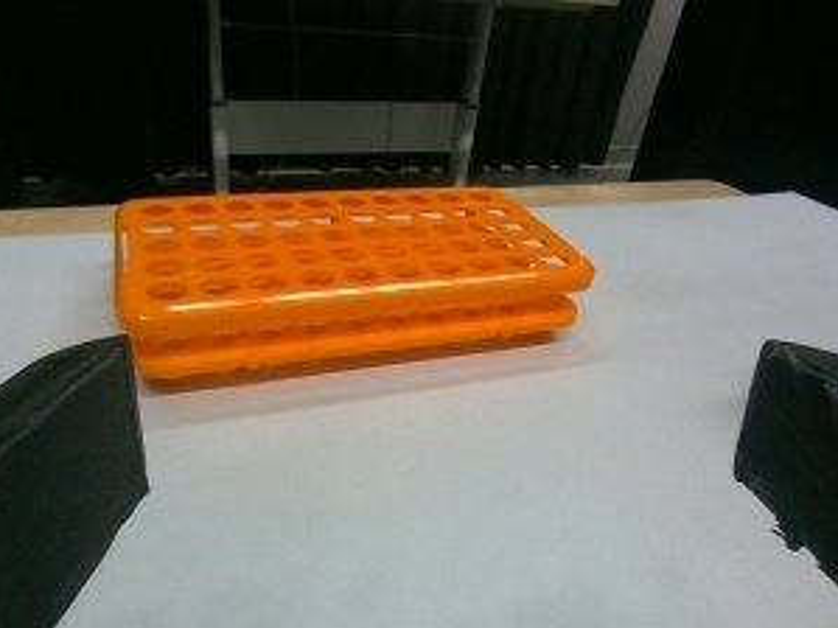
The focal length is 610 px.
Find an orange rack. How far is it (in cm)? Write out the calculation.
Position in the image: (270, 278)
Edges: (115, 289), (591, 270)
Size in the image = sqrt((591 - 115)**2 + (289 - 270)**2) = 476 px
True size ~ 24.1 cm
Distance = focal length * true size / size in the image = 610 * 24.1 / 476 = 30.9 cm
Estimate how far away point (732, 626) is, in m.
0.212
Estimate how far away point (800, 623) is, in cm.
21.5
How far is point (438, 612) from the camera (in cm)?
20.5
